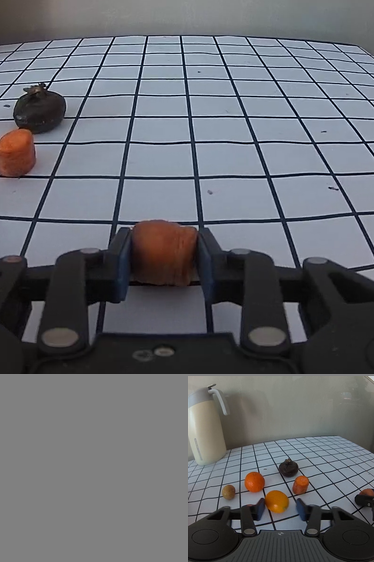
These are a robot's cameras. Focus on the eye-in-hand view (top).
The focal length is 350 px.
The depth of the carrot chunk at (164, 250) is 13 cm.
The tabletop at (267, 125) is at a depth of 29 cm.
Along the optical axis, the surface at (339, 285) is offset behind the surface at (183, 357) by 3 cm.
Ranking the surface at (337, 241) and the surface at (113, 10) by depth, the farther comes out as the surface at (113, 10).
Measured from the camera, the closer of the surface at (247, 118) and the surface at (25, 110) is the surface at (25, 110).
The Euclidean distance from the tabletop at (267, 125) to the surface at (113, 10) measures 34 cm.
